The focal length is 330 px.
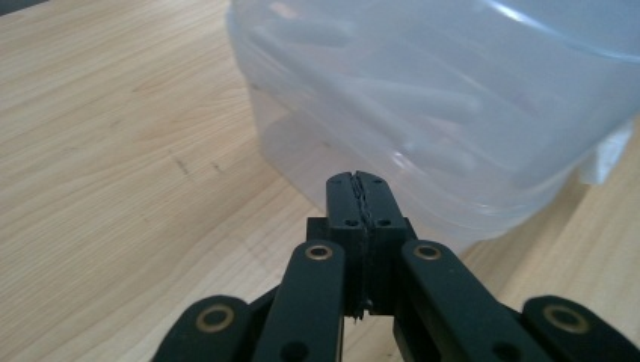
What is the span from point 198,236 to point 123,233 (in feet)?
0.171

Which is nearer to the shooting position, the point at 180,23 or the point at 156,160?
the point at 156,160

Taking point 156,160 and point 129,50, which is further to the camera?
point 129,50

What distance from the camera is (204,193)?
0.815 feet

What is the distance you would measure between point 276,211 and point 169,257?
7.9 cm

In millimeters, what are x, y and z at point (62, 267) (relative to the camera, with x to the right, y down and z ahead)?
(-169, 57, 213)

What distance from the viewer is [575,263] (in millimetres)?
236

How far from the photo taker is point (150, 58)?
320 mm

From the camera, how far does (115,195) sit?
0.794ft

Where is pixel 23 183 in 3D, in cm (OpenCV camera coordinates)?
(-22.1, 0.1, 24.2)

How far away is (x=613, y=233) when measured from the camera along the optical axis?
250 mm

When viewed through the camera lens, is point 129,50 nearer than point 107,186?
No

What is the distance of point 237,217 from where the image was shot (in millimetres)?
240

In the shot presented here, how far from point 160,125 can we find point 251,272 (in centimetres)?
15.2

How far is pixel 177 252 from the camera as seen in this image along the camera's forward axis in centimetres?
22.3

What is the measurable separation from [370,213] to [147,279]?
0.186 m

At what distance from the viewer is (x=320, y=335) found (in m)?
0.052
